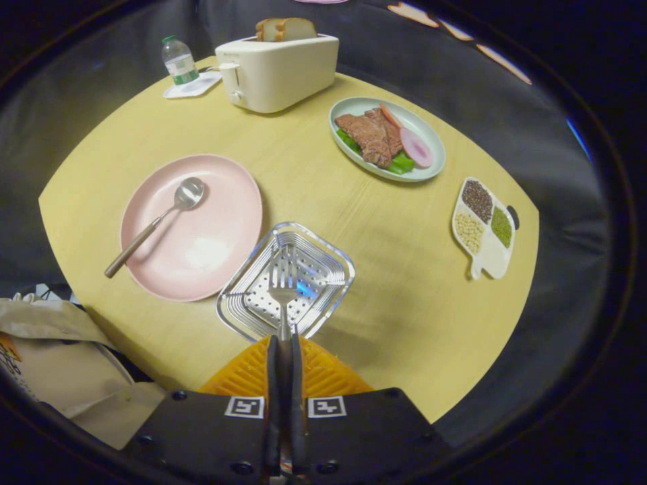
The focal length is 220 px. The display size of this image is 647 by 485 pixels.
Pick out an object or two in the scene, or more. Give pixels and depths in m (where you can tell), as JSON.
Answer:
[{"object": "open wire holder", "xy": [325, 250]}, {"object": "pink plate", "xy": [203, 248], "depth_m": 0.255}, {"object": "spoon", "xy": [157, 224], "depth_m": 0.235}, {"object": "food plate", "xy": [428, 138], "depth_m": 0.334}, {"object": "toaster", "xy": [277, 71]}, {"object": "bottle", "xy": [179, 60]}]

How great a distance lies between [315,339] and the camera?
0.832 feet

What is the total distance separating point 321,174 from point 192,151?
21.9cm

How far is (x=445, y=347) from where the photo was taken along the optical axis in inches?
10.54

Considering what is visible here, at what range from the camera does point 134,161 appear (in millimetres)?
274

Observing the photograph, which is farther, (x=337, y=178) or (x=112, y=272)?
(x=337, y=178)

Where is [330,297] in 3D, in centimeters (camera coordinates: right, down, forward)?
(1.0, 7.6, 25.9)

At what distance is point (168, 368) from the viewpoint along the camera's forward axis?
208mm

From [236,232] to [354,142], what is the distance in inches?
8.86

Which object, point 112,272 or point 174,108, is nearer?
point 112,272

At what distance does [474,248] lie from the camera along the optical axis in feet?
0.962

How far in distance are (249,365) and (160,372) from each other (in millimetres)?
270

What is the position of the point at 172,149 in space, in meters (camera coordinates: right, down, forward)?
(-0.256, -0.196, 0.288)

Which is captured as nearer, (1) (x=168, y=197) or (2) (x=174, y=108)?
(1) (x=168, y=197)

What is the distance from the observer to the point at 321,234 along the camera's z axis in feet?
0.930

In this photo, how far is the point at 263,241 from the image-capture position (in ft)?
0.834

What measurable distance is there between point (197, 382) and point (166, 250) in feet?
0.738

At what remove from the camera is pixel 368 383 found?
0.810 ft
